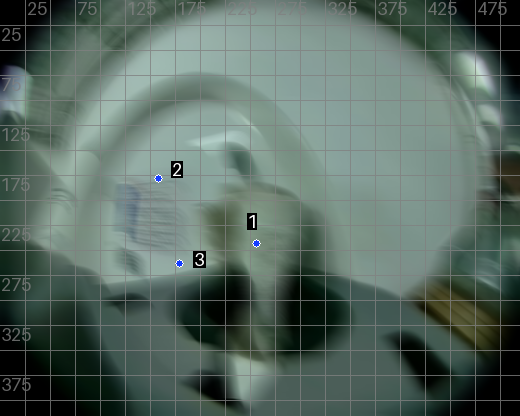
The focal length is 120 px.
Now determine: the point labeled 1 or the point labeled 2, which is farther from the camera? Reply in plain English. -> I'd go with the point labeled 2.
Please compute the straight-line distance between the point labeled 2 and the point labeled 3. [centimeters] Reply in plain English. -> roughly 11.7 cm
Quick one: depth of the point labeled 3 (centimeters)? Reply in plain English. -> Roughly 12.8 cm.
